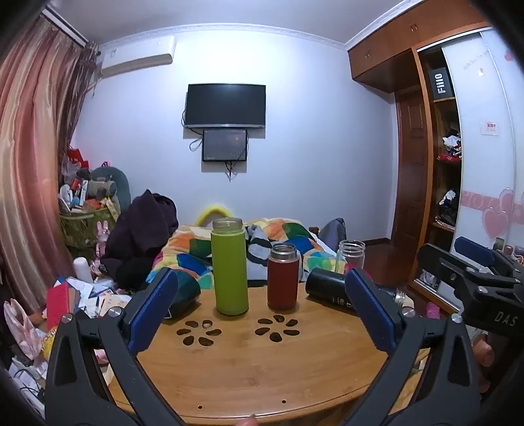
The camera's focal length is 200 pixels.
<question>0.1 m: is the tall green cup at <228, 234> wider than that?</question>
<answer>No</answer>
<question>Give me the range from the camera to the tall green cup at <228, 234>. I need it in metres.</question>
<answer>0.331</answer>
